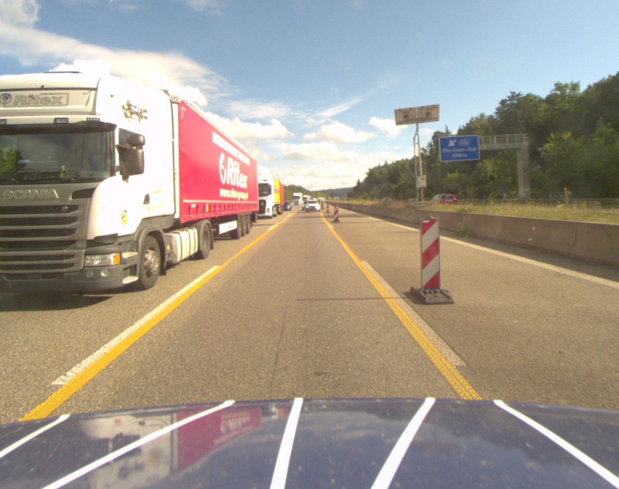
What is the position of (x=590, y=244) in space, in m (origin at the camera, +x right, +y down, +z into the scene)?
(6.28, -0.02, 8.97)

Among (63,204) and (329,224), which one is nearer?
(63,204)

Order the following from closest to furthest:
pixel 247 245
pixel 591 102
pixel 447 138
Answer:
pixel 247 245 → pixel 447 138 → pixel 591 102

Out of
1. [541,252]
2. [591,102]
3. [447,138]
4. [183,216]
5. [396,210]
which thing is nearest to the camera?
[183,216]

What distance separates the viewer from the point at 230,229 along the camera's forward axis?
14149 millimetres

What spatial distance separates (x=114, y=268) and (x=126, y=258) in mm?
510

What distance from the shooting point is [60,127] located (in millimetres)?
5417

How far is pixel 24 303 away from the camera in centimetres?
573

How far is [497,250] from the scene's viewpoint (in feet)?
38.0

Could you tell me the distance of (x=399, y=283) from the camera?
7.70 m

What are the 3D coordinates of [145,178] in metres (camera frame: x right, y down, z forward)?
(-2.98, -1.20, 6.85)

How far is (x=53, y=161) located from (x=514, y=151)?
6049 centimetres

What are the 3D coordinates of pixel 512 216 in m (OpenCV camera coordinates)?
(6.82, -1.00, 13.35)

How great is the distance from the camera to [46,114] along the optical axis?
5408mm

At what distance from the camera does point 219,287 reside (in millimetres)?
7722

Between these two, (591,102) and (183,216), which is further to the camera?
(591,102)

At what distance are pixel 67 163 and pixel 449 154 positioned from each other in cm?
4615

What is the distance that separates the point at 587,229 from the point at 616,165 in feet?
115

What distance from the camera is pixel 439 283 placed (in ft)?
19.5

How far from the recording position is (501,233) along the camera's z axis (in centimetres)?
1299

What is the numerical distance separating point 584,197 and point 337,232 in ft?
115

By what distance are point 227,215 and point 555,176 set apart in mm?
45193

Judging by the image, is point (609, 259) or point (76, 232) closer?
point (76, 232)
